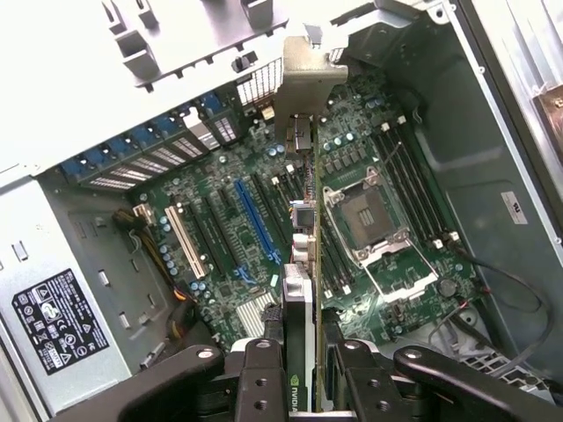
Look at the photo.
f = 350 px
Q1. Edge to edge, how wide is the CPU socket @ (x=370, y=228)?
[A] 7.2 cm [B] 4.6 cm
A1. A

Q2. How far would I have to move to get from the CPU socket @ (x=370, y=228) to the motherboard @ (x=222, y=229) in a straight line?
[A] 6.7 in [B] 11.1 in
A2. A

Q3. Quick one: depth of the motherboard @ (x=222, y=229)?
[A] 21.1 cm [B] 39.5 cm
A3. B

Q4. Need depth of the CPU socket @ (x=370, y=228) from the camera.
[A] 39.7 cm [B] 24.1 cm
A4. A

